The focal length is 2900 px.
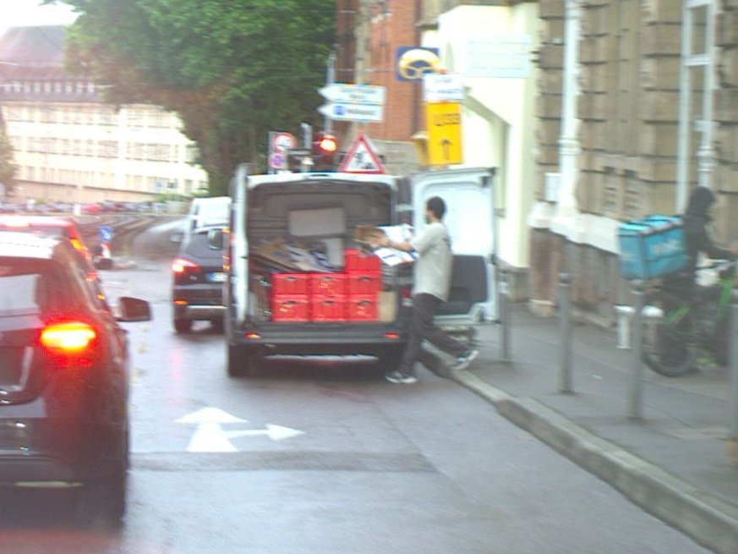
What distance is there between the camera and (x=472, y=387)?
25.1 meters

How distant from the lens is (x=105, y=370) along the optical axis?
13.5 metres

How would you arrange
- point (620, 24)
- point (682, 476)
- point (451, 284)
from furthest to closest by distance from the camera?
point (620, 24)
point (451, 284)
point (682, 476)

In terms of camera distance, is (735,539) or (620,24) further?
(620,24)

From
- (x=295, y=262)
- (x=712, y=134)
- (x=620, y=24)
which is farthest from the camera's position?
(x=620, y=24)

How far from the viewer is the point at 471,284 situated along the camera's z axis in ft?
87.5

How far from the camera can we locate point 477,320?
90.0ft

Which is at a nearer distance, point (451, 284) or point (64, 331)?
point (64, 331)

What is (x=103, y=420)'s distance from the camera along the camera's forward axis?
13.4 metres

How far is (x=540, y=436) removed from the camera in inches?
805

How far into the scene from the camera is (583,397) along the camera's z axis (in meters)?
22.5

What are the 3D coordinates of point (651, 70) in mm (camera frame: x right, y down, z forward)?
(3234, -2354, 33530)

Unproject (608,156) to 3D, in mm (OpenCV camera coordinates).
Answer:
(2977, -1498, 36324)

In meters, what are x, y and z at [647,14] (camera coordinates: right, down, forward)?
(3.34, -3.13, 35.03)

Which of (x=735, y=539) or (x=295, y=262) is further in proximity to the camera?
(x=295, y=262)

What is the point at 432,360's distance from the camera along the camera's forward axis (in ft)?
88.4

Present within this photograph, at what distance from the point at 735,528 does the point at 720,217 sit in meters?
12.5

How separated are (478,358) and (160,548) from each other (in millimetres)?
14031

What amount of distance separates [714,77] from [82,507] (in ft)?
58.7

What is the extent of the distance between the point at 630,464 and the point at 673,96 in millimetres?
14390

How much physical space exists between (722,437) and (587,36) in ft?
73.9

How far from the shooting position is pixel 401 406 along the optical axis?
77.4ft

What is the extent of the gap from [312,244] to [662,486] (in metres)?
13.7
